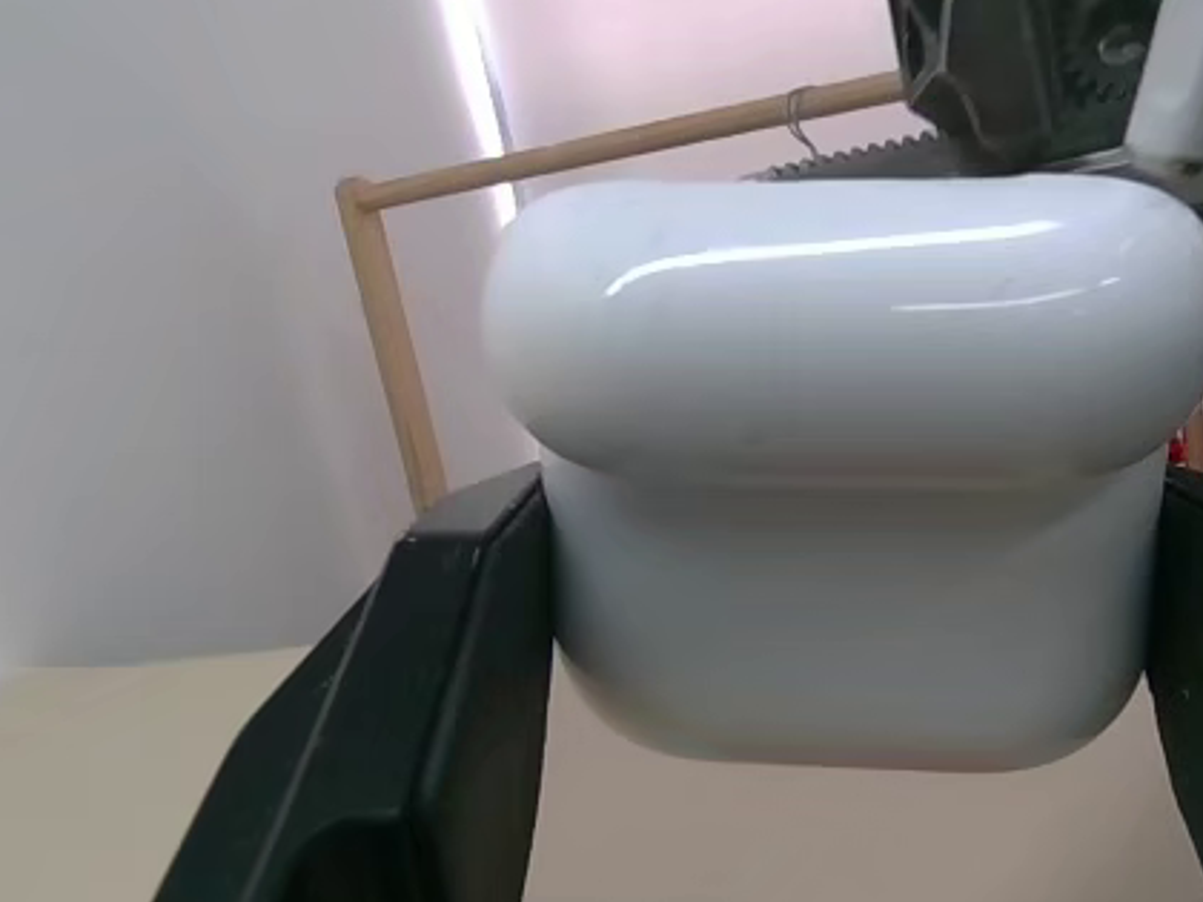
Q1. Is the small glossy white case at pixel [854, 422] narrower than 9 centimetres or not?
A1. yes

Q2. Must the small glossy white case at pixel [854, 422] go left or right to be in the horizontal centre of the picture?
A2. left

